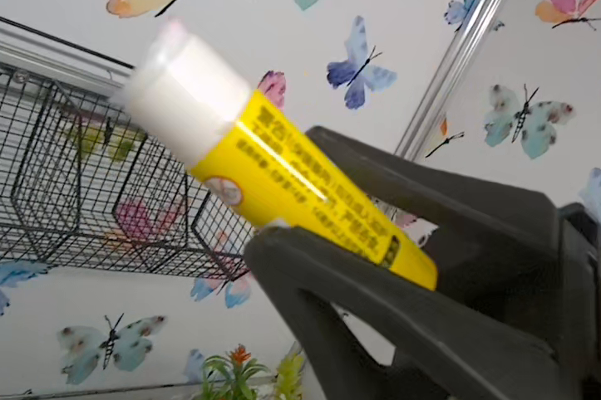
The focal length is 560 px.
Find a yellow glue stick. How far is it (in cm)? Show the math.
Location: (227, 131)
Edges: (241, 216), (311, 143)
Apparent size = sqrt((311 - 241)^2 + (216 - 143)^2) = 101 px
Actual size ≈ 2.1 cm
Distance from the camera = focal length * actual size / apparent size = 560 * 2.1 / 101 = 11.6 cm
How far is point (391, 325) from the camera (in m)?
0.12
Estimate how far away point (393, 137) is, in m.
0.95
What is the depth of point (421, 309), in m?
0.12
